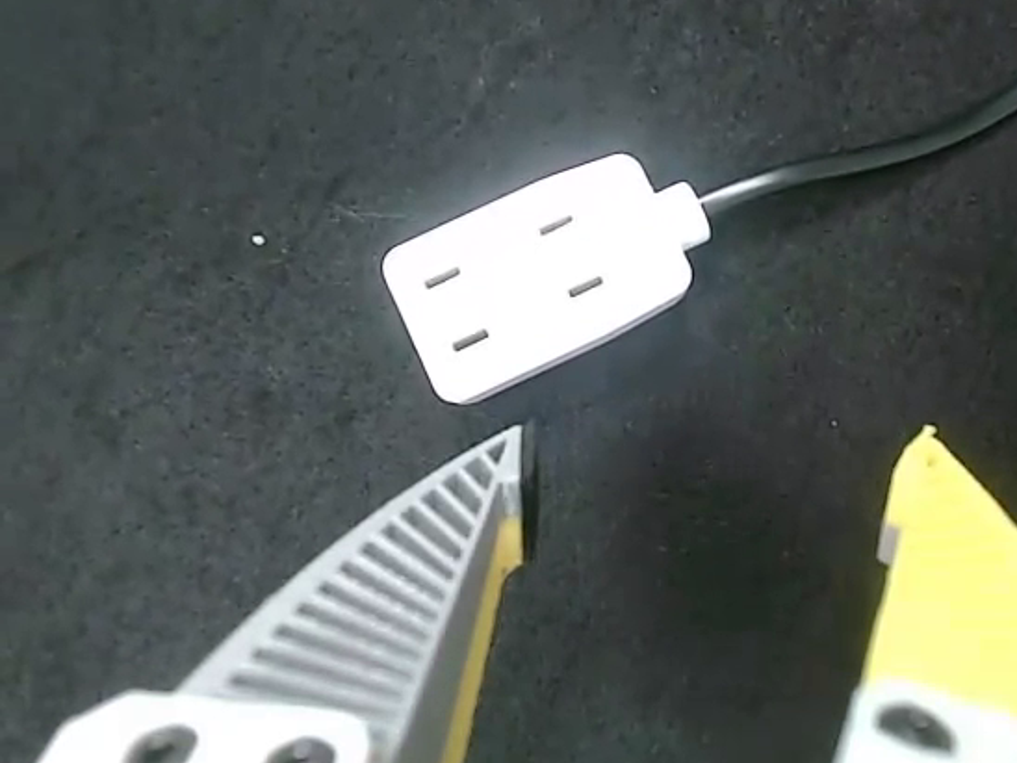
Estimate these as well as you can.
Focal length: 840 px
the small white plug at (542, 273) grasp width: 3.0 cm
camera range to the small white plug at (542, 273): 14.5 cm
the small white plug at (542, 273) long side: 5.7 cm
